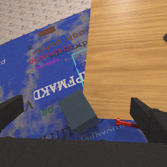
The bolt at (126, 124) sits 0.151 meters from the camera.
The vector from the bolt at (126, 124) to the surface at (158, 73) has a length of 0.086 meters.
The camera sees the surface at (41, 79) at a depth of 0.215 meters.
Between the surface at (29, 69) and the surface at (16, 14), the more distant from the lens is the surface at (16, 14).
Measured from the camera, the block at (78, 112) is 0.135 meters away.
